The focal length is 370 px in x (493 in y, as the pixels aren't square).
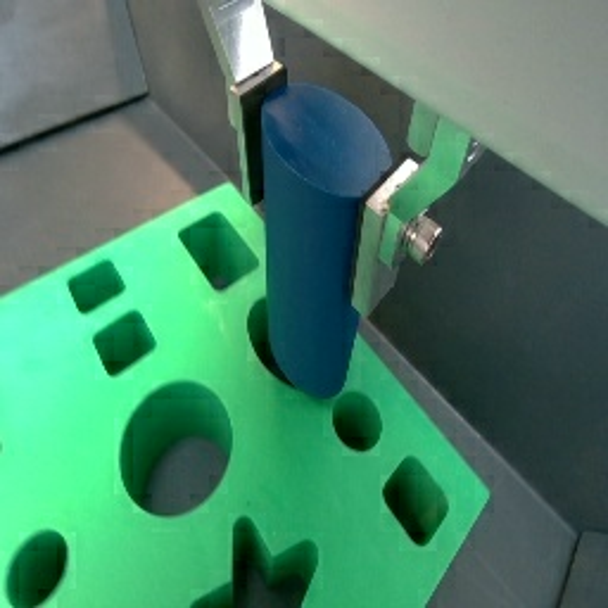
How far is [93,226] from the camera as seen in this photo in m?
0.315

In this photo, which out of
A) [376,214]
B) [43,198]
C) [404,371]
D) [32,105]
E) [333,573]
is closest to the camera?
[376,214]

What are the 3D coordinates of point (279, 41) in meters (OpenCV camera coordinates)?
(-0.014, -0.156, 0.292)

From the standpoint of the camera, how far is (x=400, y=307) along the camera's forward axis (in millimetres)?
275

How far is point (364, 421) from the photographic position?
0.213 m

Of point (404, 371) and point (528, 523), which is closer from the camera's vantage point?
point (528, 523)

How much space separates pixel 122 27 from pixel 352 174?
0.408 m

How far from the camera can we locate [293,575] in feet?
0.625

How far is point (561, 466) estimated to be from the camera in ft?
0.738

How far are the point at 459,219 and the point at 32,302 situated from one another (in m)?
0.259

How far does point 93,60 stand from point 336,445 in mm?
402

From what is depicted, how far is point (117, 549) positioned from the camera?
154mm

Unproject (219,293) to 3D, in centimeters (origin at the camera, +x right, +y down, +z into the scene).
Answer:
(-4.8, -0.5, 22.8)

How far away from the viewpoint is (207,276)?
29.4 centimetres

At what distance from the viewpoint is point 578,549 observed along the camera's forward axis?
0.217m

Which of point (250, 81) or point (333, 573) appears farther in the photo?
point (333, 573)

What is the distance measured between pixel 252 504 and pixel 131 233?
0.516 ft

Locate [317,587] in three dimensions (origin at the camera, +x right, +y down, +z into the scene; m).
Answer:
(0.008, 0.090, 0.155)

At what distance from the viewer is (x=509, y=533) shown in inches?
8.80

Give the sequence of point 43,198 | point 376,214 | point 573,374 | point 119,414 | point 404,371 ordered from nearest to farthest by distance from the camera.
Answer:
point 376,214 < point 119,414 < point 573,374 < point 404,371 < point 43,198

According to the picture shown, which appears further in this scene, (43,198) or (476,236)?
(43,198)

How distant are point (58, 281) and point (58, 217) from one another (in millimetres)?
124

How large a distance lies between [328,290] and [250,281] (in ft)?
0.320
